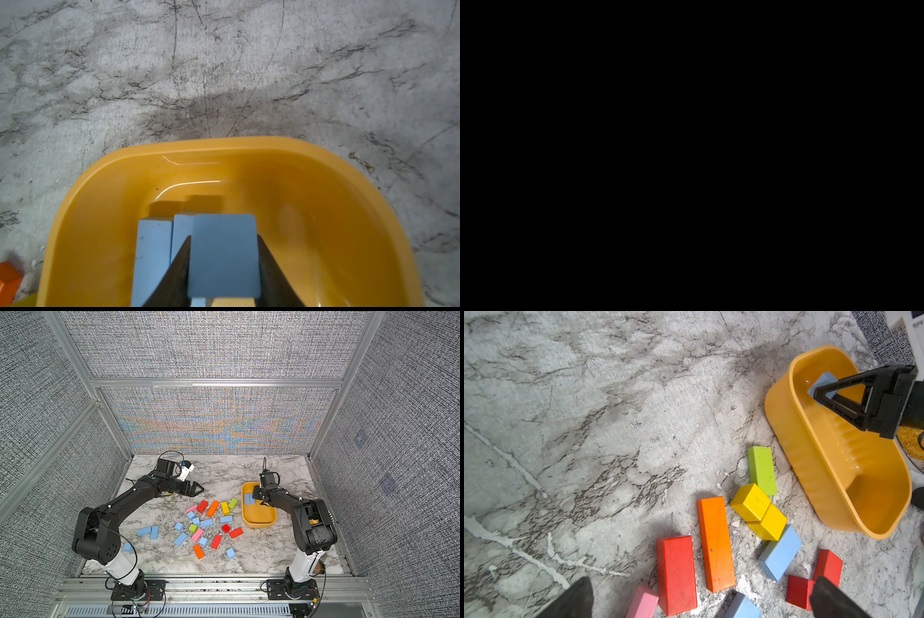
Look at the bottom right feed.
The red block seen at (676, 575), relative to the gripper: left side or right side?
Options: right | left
left
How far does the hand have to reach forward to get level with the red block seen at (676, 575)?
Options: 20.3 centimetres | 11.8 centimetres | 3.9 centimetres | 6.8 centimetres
6.8 centimetres
